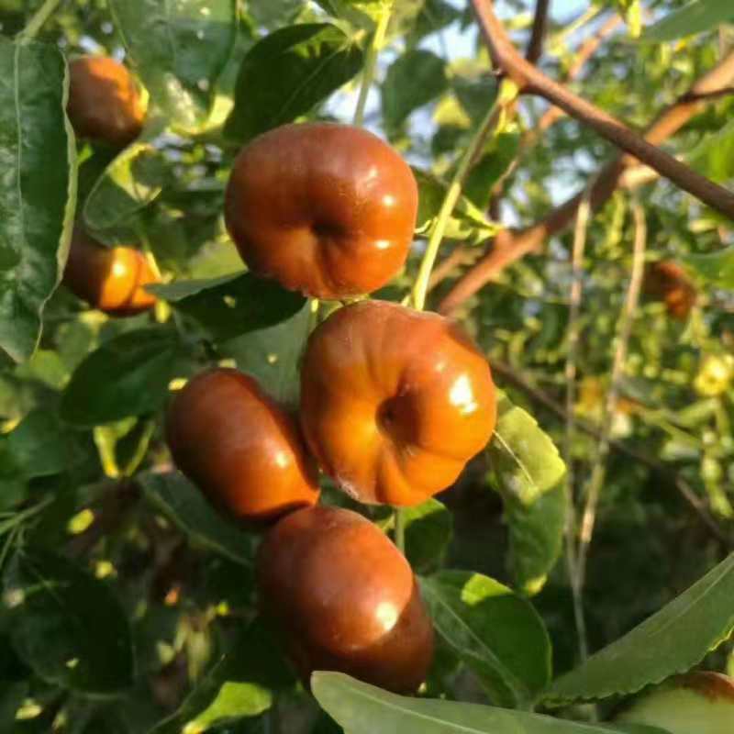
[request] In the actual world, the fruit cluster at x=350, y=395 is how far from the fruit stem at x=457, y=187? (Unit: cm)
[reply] 4.7
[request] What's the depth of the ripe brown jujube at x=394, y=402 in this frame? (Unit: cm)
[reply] 25.2
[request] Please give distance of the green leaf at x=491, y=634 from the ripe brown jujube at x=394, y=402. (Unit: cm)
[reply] 4.6
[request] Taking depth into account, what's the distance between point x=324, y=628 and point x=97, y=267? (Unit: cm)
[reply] 12.1
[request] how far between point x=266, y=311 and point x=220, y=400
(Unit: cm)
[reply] 3.3
